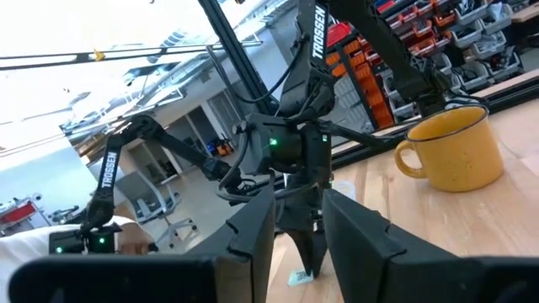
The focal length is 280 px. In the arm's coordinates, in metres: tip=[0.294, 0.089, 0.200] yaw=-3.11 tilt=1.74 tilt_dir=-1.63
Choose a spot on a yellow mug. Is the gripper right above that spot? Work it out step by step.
Yellow mug: at (451, 141)
Spot straight below the gripper: below the picture
Offset right in the picture: about 0.199 m
Offset up in the picture: about 0.258 m
Picture right, in the arm's axes = (cos(yaw), sin(yaw)) = (cos(-3.11), sin(-3.11)) = (-1.000, -0.032)
Picture up, in the arm's axes = (-sin(yaw), cos(yaw)) = (0.032, -1.000)
Move = offset right * picture right + offset up * picture up = 0.199 * (-1.000, -0.032) + 0.258 * (0.032, -1.000) = (-0.191, -0.264) m
New position = tip + move = (0.294, 0.089) + (-0.191, -0.264) = (0.103, -0.175) m
Length of the move = sqrt((-0.191)^2 + (-0.264)^2) = 0.326 m
Lined up (within 0.02 m)? 0.326 >= 0.02, so no
